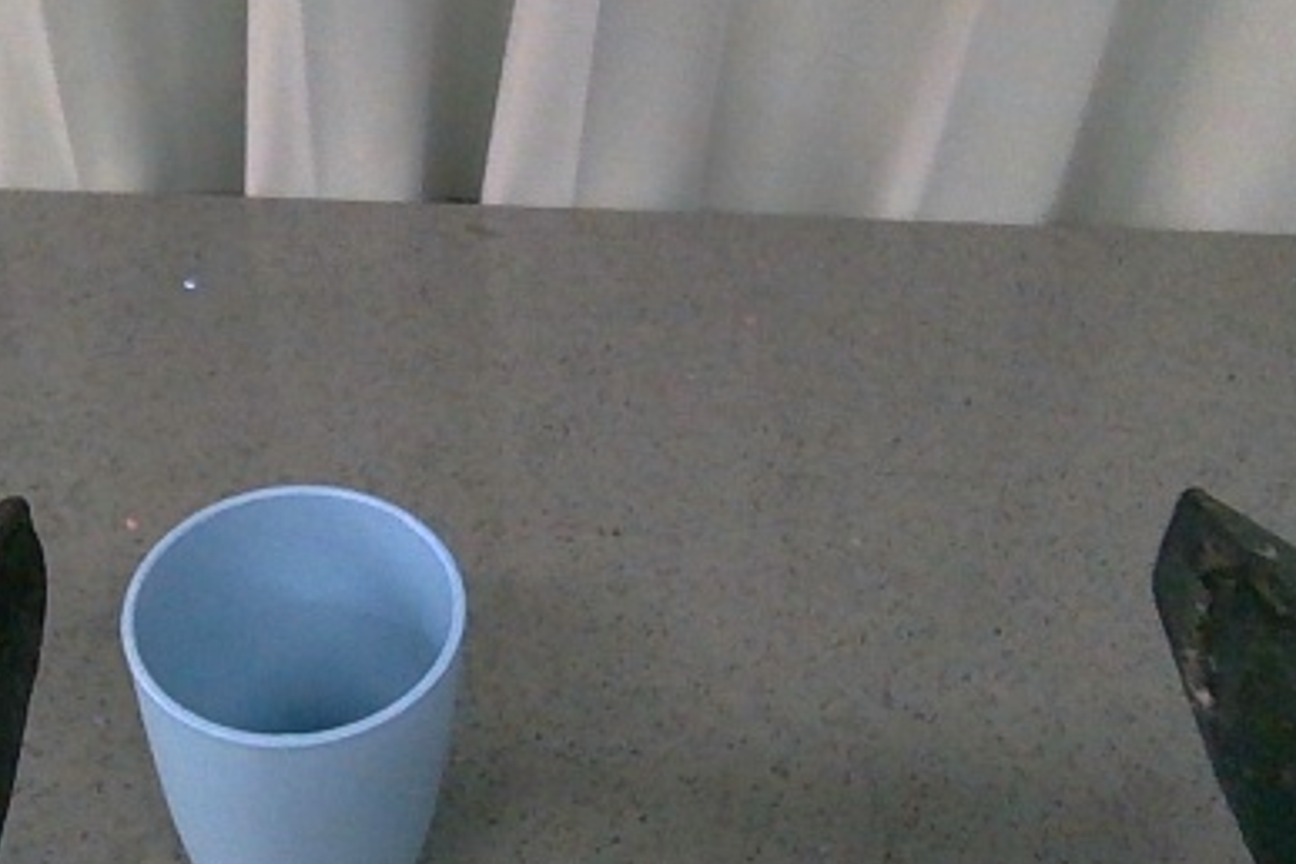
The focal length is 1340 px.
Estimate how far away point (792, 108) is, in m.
0.663
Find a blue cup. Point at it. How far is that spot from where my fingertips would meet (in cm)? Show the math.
Where the fingertips would meet: pixel (578, 542), depth: about 10.2 cm
Blue cup: pixel (296, 617), depth: about 35.3 cm
Ahead = object depth - fingertip depth = 35.3 - 10.2 = 25.1 cm
Right of the fingertips: about -5.2 cm
Down from the fingertips: about 7.3 cm
Distance = sqrt(ahead^2 + right^2 + down^2) = sqrt(25.1^2 + (-5.2)^2 + 7.3^2) = 26.7 cm
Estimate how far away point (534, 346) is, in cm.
57.9
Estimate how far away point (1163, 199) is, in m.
0.690
